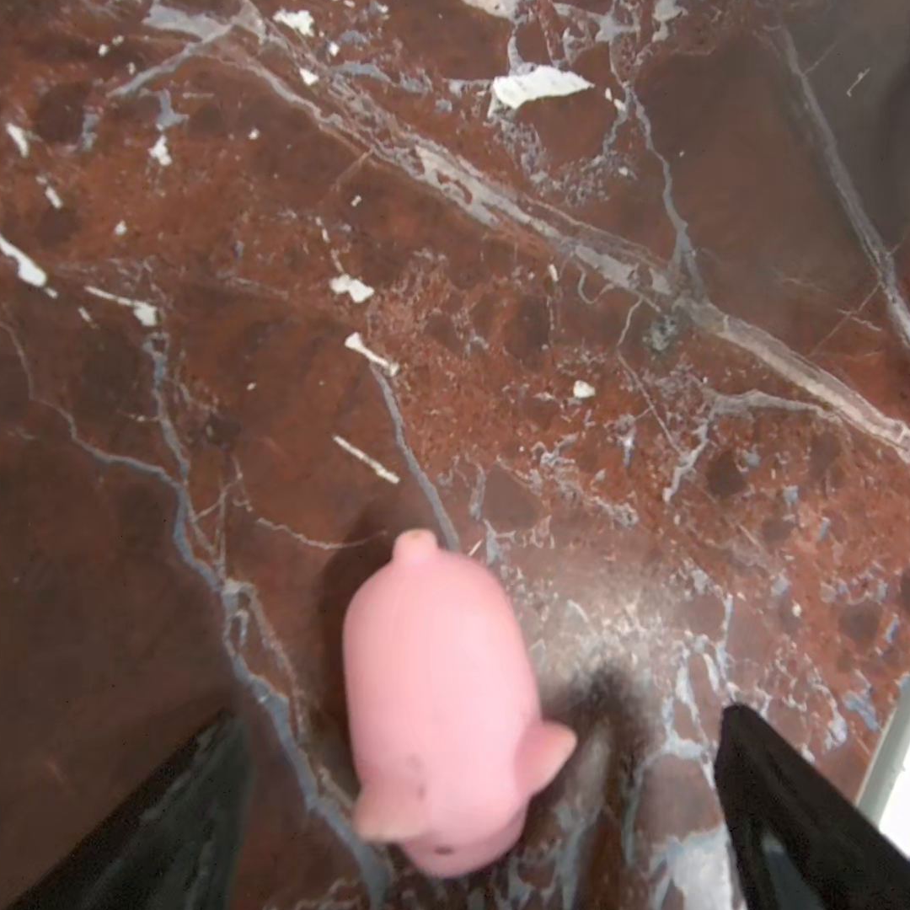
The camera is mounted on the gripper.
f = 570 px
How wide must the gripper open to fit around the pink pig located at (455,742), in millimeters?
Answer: 36 millimeters
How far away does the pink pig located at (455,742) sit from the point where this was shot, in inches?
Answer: 3 inches
